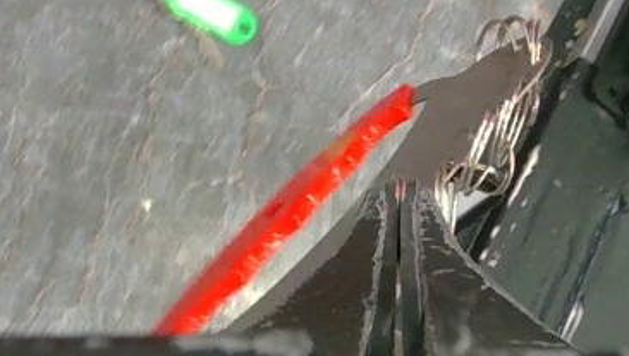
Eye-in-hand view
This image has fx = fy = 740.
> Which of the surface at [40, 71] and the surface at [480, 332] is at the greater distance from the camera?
surface at [40, 71]
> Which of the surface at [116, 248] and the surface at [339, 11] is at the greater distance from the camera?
surface at [339, 11]
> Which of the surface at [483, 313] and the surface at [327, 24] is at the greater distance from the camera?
surface at [327, 24]
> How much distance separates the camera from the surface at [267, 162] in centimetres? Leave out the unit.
37.4
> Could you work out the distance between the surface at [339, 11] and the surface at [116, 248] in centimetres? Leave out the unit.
17.2
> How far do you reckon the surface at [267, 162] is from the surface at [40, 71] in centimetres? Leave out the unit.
11.1
